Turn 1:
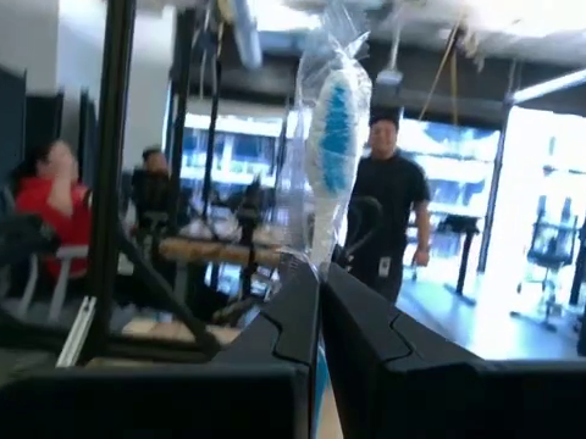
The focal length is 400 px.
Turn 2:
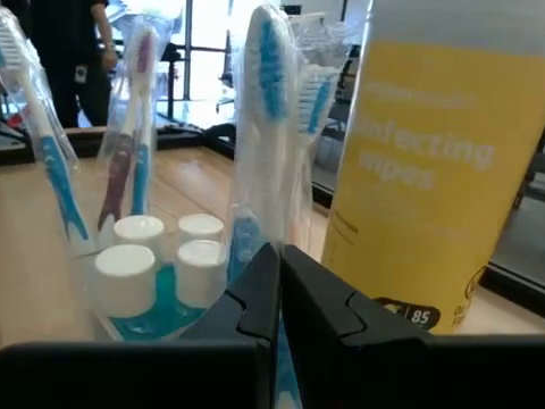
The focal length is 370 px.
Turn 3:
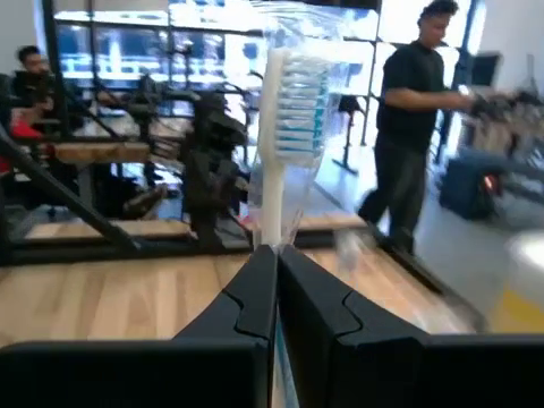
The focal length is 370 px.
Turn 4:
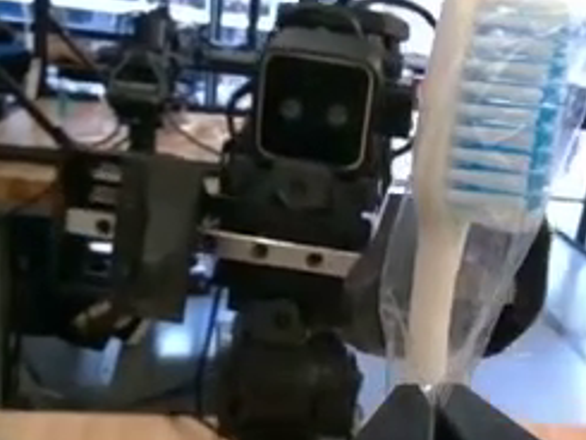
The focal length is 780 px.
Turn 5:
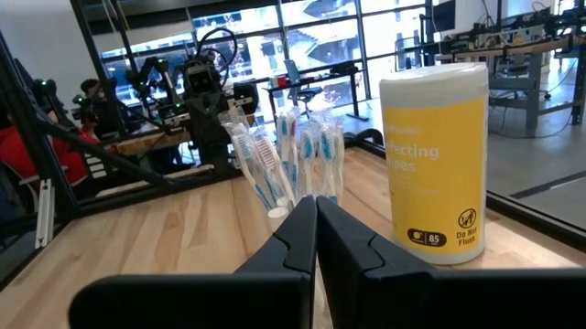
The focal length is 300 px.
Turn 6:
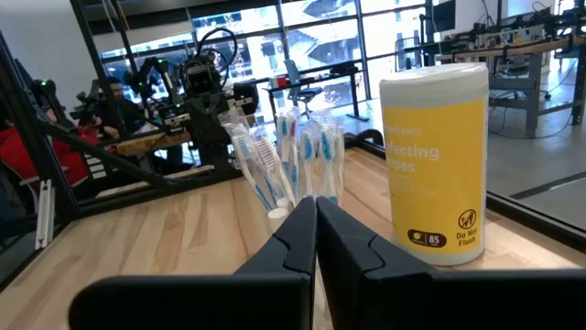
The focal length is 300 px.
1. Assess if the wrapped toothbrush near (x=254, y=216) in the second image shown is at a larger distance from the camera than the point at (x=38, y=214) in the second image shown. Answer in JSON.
{"value": false}
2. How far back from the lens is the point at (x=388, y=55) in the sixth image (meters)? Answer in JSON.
{"value_m": 4.9}
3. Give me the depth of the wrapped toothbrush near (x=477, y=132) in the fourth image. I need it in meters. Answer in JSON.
{"value_m": 0.1}
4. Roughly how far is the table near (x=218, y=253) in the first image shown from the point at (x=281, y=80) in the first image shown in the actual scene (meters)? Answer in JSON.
{"value_m": 3.1}
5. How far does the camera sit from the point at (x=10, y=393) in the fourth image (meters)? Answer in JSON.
{"value_m": 1.5}
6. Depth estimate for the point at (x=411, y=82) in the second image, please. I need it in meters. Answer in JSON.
{"value_m": 0.2}
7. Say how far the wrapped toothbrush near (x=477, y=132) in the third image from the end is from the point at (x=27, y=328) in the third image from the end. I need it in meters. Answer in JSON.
{"value_m": 1.6}
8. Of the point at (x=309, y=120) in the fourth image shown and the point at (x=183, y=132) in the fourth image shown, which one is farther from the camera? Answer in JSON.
{"value": "point at (x=183, y=132) in the fourth image shown"}
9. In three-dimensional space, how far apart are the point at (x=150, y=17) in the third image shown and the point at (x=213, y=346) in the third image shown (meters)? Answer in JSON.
{"value_m": 4.2}
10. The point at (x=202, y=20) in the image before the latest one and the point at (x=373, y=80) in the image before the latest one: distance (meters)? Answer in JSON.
{"value_m": 2.8}
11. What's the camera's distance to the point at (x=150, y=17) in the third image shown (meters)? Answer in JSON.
{"value_m": 3.6}
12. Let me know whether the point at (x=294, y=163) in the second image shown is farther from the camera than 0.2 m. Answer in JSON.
{"value": false}
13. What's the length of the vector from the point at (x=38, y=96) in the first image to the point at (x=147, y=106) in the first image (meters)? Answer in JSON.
{"value_m": 0.9}
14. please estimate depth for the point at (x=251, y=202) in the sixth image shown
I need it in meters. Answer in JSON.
{"value_m": 0.6}
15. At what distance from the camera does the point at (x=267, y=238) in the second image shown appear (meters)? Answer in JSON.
{"value_m": 0.1}
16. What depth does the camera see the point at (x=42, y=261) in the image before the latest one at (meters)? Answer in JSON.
{"value_m": 0.5}
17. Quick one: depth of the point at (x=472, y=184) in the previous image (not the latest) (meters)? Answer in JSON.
{"value_m": 0.3}
